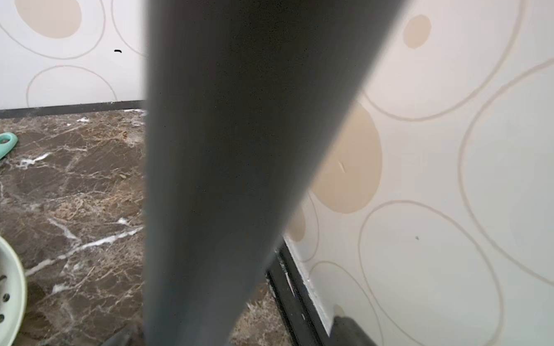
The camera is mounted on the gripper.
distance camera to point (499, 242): 0.17 metres
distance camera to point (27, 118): 0.28 metres
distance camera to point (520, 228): 0.16 metres
